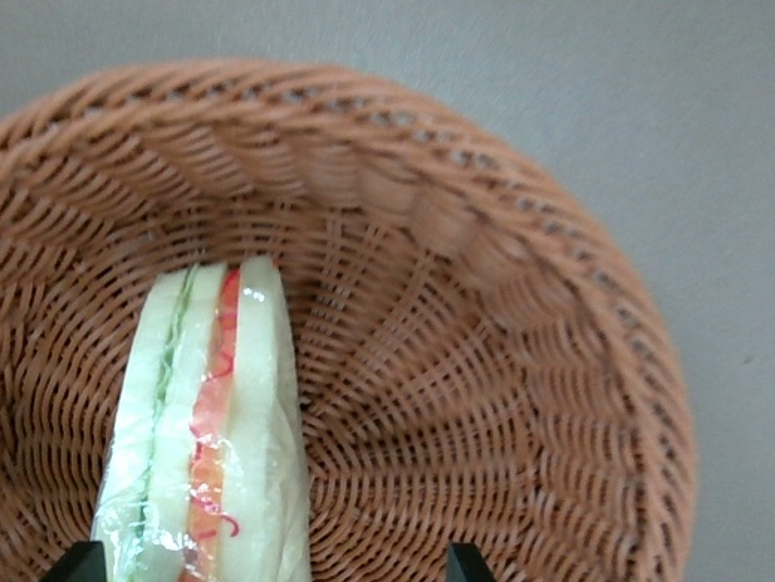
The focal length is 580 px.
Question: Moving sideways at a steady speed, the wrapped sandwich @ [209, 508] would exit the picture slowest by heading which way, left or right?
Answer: right

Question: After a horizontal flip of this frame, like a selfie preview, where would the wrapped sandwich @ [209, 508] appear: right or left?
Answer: right

